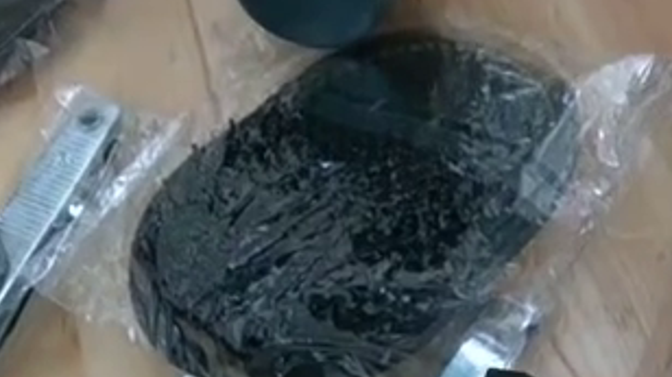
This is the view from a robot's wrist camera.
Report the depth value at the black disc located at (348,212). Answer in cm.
approx. 12.8 cm

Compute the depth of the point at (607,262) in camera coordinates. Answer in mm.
approx. 144 mm

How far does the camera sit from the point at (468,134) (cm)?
approx. 13.2 cm

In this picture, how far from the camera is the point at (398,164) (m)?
approx. 0.131 m

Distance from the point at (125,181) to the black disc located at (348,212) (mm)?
approx. 64 mm

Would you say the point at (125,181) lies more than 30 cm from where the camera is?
no

